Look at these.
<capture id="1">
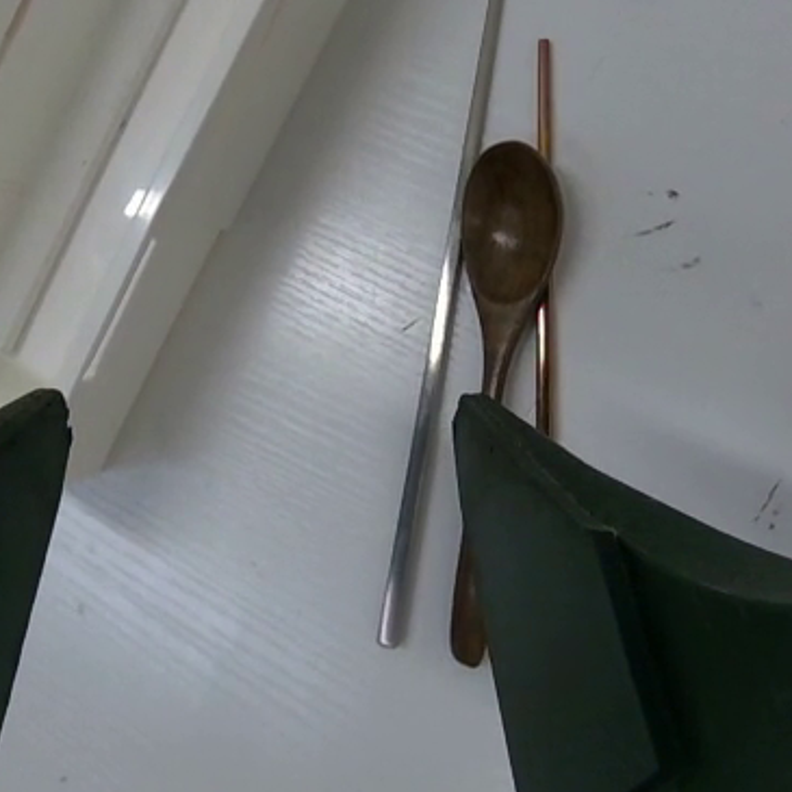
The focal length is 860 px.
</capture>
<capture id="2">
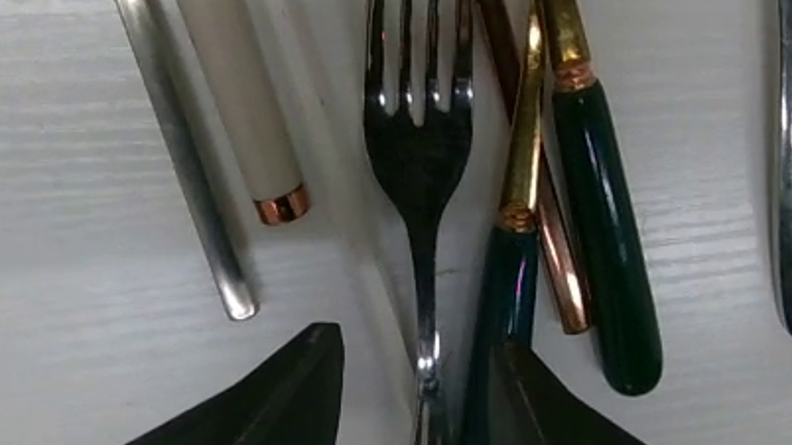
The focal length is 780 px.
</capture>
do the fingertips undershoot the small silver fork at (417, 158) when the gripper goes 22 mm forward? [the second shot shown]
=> yep
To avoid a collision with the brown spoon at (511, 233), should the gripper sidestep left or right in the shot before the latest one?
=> left
